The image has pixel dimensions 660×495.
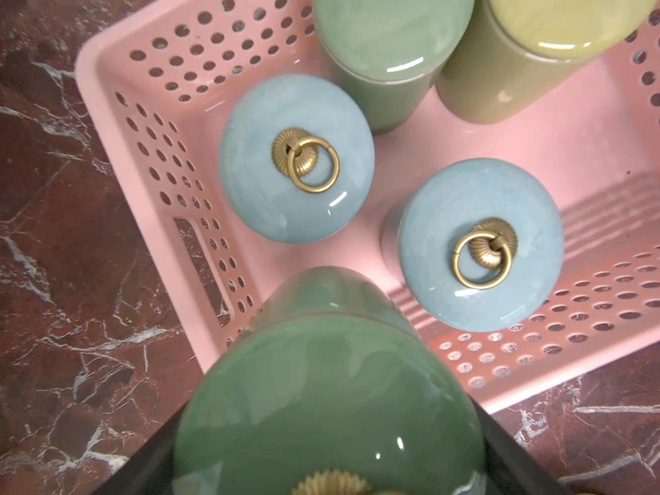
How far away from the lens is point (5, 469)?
0.250 meters

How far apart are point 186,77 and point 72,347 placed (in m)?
0.236

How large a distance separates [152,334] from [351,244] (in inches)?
7.29

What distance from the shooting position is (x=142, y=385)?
0.789ft

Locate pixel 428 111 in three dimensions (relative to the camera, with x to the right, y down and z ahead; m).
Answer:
(0.077, -0.100, 0.217)

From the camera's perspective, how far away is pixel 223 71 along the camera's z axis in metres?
0.197

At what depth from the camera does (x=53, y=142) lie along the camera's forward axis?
0.236 metres

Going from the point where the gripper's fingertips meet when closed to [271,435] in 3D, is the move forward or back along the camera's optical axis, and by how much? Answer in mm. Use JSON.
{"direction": "back", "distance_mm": 32}

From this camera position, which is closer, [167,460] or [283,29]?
[167,460]

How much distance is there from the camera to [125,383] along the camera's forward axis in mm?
241

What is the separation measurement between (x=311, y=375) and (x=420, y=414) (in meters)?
0.026

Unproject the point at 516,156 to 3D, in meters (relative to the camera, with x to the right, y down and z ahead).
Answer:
(0.144, -0.066, 0.215)

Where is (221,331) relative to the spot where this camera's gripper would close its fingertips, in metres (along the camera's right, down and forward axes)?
(-0.063, -0.004, 0.066)

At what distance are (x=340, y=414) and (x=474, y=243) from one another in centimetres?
9.6

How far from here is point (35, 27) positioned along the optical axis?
23.3 cm

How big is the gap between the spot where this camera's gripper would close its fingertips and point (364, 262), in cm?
13.8

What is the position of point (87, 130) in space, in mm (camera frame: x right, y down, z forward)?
(-207, -93, 234)

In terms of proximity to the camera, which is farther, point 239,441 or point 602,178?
point 602,178

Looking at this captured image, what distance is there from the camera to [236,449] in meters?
0.065

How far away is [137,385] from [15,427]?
123 mm

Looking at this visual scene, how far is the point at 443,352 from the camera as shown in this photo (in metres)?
0.199

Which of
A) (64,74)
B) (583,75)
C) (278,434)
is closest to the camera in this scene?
(278,434)

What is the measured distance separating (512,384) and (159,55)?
0.265 metres

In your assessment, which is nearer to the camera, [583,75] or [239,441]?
[239,441]

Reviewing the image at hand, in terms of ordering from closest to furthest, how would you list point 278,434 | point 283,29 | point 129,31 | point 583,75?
point 278,434 → point 129,31 → point 283,29 → point 583,75

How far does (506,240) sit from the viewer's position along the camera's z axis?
0.123 metres

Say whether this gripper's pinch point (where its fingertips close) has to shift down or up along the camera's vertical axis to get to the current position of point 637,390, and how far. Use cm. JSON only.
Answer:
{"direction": "down", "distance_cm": 5.6}
